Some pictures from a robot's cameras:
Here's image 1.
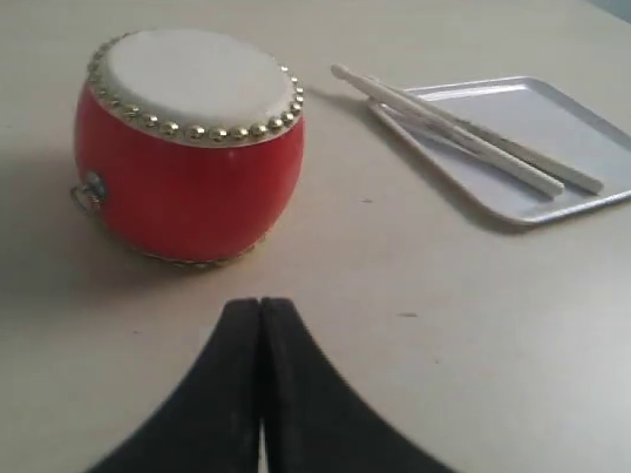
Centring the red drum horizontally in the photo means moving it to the right.
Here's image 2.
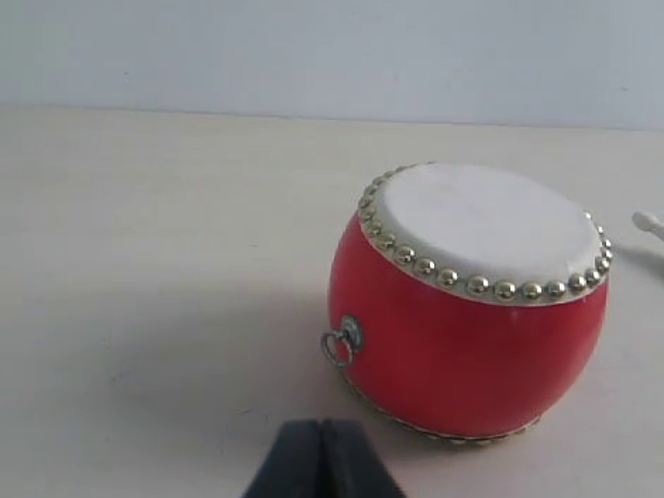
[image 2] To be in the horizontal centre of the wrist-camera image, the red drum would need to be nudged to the left.
